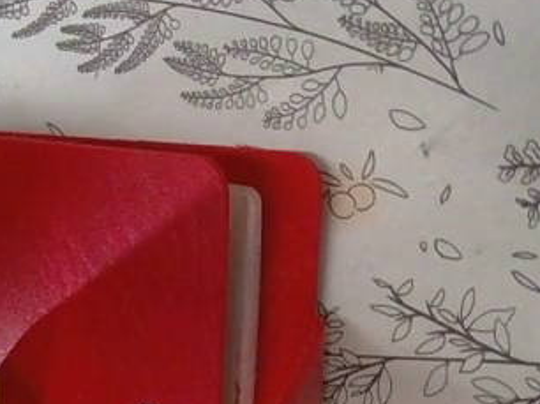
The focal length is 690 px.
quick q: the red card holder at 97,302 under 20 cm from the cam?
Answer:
yes
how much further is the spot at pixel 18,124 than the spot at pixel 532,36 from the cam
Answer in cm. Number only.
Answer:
4.1
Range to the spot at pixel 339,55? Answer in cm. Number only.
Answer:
12.6
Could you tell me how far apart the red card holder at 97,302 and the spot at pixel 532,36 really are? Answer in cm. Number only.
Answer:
9.1
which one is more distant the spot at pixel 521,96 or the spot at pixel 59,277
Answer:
spot at pixel 59,277
